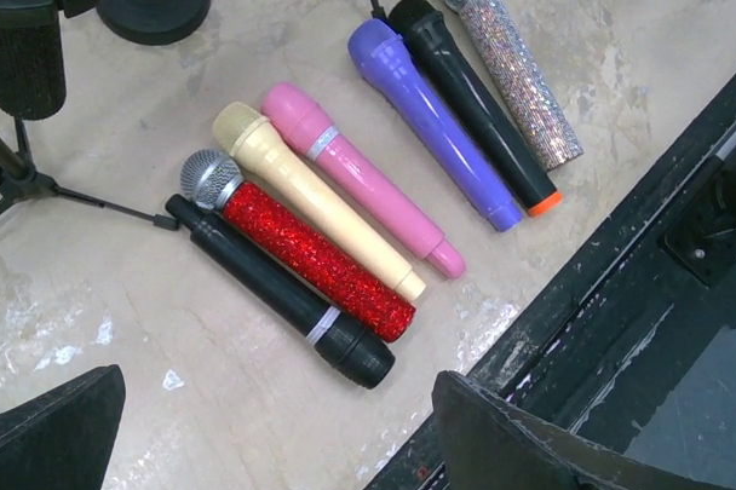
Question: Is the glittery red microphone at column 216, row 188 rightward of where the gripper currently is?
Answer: no

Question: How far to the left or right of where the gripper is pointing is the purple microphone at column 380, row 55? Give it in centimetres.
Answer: right 7.7 cm

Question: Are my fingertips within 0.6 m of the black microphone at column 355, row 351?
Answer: yes

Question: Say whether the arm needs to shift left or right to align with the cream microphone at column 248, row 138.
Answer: left

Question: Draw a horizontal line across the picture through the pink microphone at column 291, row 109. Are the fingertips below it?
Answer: yes

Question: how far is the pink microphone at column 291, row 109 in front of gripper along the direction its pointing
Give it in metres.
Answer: 0.342 m

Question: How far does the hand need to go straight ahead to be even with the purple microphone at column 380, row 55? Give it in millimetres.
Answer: 396 mm

